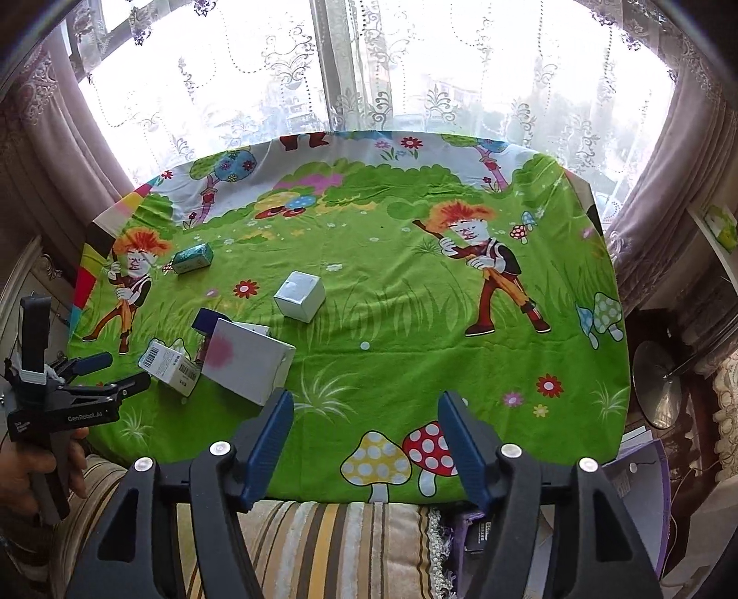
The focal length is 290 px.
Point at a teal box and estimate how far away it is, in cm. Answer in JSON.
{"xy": [198, 256], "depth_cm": 38.9}
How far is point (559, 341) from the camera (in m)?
0.290
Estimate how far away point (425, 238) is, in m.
0.395
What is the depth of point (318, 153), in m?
0.520
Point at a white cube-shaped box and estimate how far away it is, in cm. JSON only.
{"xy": [300, 294], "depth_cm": 31.1}
